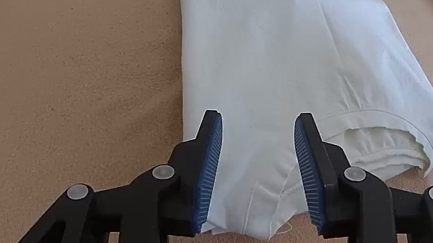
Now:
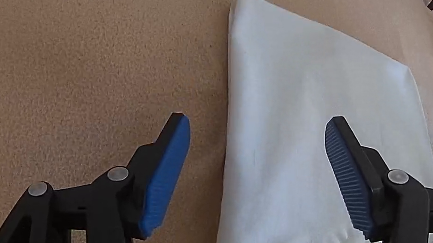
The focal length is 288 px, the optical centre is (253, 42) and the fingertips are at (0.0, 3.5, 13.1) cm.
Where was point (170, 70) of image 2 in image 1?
[136, 35]
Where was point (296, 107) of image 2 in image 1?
[247, 40]
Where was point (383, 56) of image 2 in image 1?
out of view
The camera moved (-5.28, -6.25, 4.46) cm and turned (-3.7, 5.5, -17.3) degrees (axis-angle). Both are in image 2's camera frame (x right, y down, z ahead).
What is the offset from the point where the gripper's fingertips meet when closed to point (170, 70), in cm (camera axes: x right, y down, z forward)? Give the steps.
In image 1: (136, 35)
Lens distortion: small
Without the rotation = (136, 35) rotated by (3.7, -5.5, 17.3) degrees = (113, -25)
Disparity in y = -25 - 70 = -95 px
Pixels from centre = -25 - 42 = -67 px
Depth = (focal length · move down - pixels from centre · move ahead) / disparity = (288 · (-6.25) - (-67) · 4.46) / (-95) = (-1800 - (-298.82)) / (-95) = -1501.18 / (-95) = 15.8 cm
Right of the camera ≈ -4.8 cm
Down from the camera ≈ 1.6 cm
From the fingertips = (right, down, depth) - fingertips = (-4.8, 1.6, 15.8) - (0.0, 3.5, 13.1) = (-4.8, -1.9, 2.7) cm
Between the fingers? no
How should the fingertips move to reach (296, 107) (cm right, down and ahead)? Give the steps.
In image 1: (247, 40)
Lens distortion: small
Without the rotation = (247, 40) rotated by (3.7, -5.5, 17.3) degrees = (223, 16)
Disparity in y = 16 - 107 = -91 px
Pixels from centre = 16 - 42 = -26 px
Depth = (focal length · move down - pixels from centre · move ahead) / disparity = (288 · (-6.25) - (-26) · 4.46) / (-91) = (-1800 - (-115.96)) / (-91) = -1684.04 / (-91) = 18.5 cm
Right of the camera = (x - centre x) · depth / focal length = (296 - 253) · 18.5 / 288 = 2.8 cm
Down from the camera = (y - centre y) · depth / focal length = (107 - 42) · 18.5 / 288 = 4.2 cm
From the fingertips = (right, down, depth) - fingertips = (2.8, 4.2, 18.5) - (0.0, 3.5, 13.1) = (2.8, 0.7, 5.4) cm
Between the fingers? no
